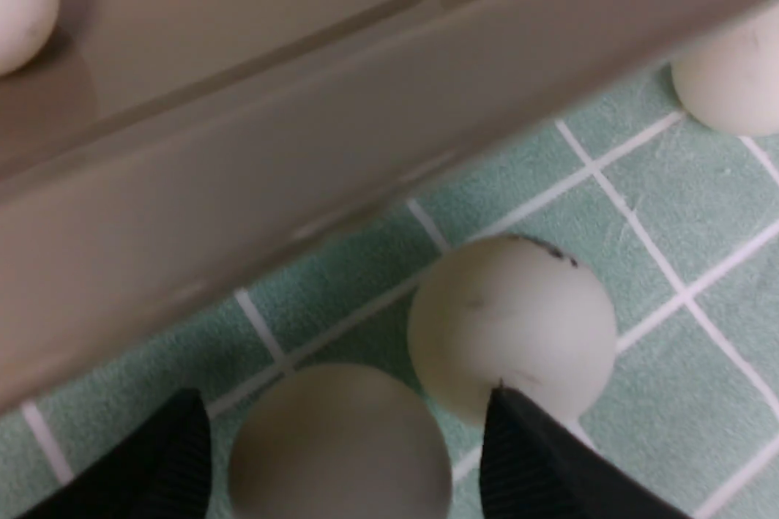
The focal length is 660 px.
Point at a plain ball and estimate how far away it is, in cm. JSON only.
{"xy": [340, 454], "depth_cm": 10.2}
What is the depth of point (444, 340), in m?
0.122
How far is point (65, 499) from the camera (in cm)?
8.0
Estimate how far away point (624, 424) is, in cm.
15.2
